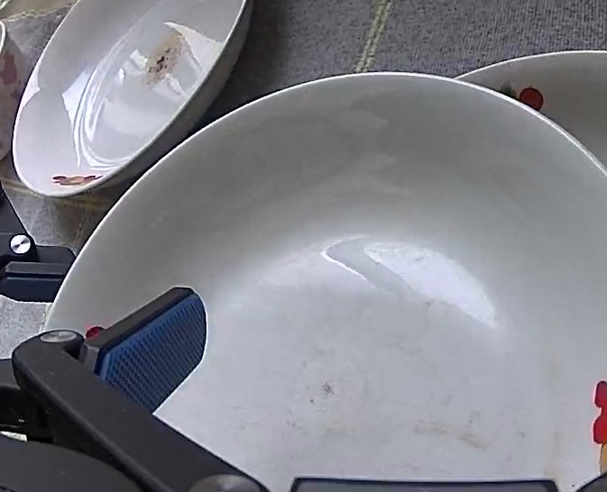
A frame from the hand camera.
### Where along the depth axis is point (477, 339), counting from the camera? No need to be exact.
15 cm

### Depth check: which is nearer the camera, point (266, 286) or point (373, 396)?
Point (373, 396)

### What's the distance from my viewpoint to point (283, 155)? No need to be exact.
17 cm

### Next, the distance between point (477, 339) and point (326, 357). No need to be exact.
4 cm

